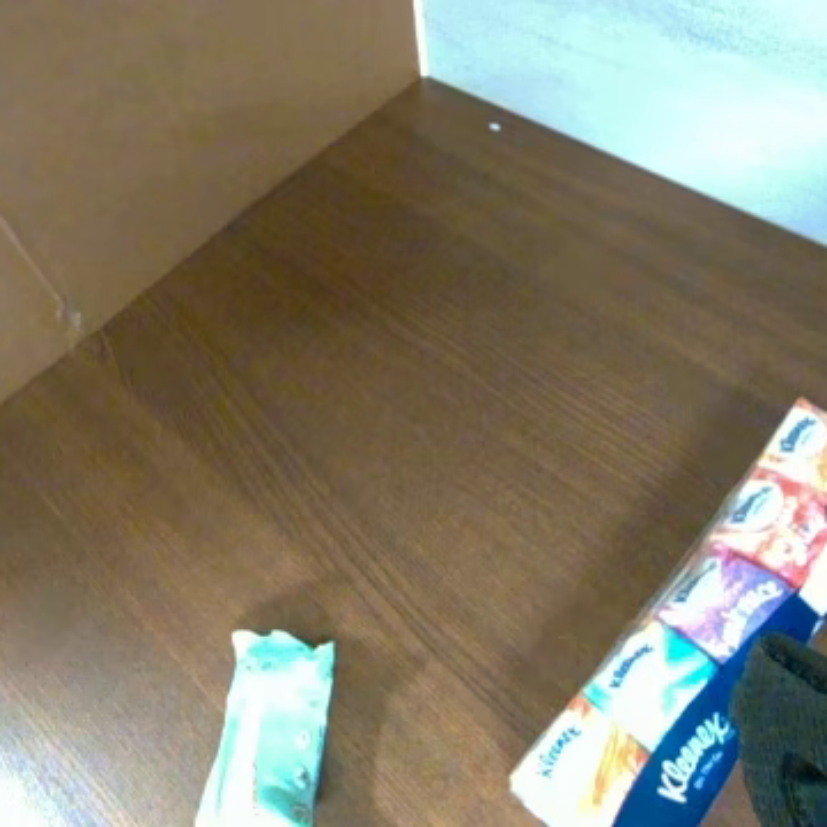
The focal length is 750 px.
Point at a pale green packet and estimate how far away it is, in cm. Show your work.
Pixel: (269, 754)
Edges: (223, 726), (323, 743)
Size in the image = √((323 − 223)² + (743 − 726)²) = 101 px
Real size ≈ 5.4 cm
Depth = focal length × real size / size in the image = 750 × 5.4 / 101 = 40.1 cm
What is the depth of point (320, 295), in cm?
59.8
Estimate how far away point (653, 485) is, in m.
0.468
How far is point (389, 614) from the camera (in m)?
0.449
